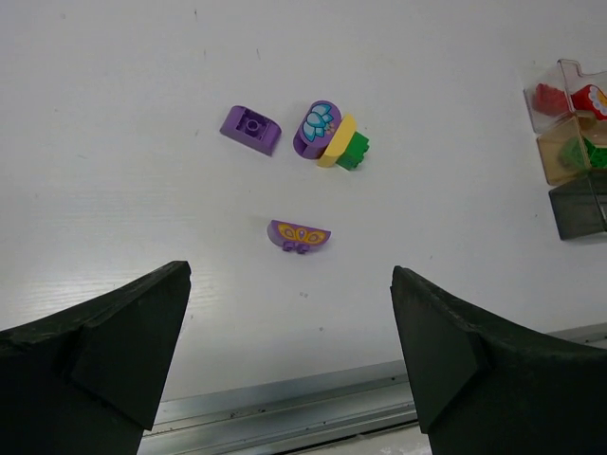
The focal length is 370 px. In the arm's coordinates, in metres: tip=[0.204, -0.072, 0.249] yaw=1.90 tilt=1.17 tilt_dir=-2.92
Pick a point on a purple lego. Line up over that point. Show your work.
Purple lego: pixel (251, 129)
Spot straight below the gripper: (235, 310)
Gap right in the image ≈ 0.004 m
Gap up in the image ≈ 0.190 m
Image right, in the arm's axes = (cos(yaw), sin(yaw)) = (cos(1.90), sin(1.90)) = (-0.323, 0.946)
Image up, in the arm's axes = (-sin(yaw), cos(yaw)) = (-0.946, -0.323)
Move = gap right * image right + gap up * image up = 0.004 * (-0.323, 0.946) + 0.190 * (-0.946, -0.323) = (-0.181, -0.058) m
Target = tip + move = (0.204, -0.072) + (-0.181, -0.058) = (0.023, -0.130) m
Length of the move = sqrt((-0.181)^2 + (-0.058)^2) = 0.190 m
Already lined up (within 0.02 m)? 0.190 >= 0.02, so no
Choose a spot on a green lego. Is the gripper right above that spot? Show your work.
Green lego: pixel (354, 152)
Spot straight below the gripper: (235, 310)
Gap right in the image ≈ 0.119 m
Gap up in the image ≈ 0.175 m
Image right, in the arm's axes = (cos(yaw), sin(yaw)) = (cos(1.90), sin(1.90)) = (-0.323, 0.946)
Image up, in the arm's axes = (-sin(yaw), cos(yaw)) = (-0.946, -0.323)
Move = gap right * image right + gap up * image up = 0.119 * (-0.323, 0.946) + 0.175 * (-0.946, -0.323) = (-0.204, 0.056) m
Target = tip + move = (0.204, -0.072) + (-0.204, 0.056) = (0.000, -0.016) m
Length of the move = sqrt((-0.204)^2 + 0.056^2) = 0.212 m
Lined up (within 0.02 m)? 0.212 >= 0.02, so no
